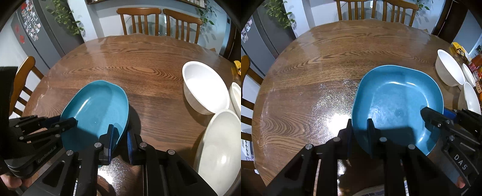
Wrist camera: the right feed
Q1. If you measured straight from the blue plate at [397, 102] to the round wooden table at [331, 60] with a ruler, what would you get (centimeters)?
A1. 16.0 cm

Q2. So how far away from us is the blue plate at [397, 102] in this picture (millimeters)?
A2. 136 mm

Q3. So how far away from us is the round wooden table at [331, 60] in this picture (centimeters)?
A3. 18.5 cm

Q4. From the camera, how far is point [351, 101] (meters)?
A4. 0.148 m

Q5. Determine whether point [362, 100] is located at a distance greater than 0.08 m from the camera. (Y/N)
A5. Y

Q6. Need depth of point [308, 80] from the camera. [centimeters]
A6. 16.3 cm

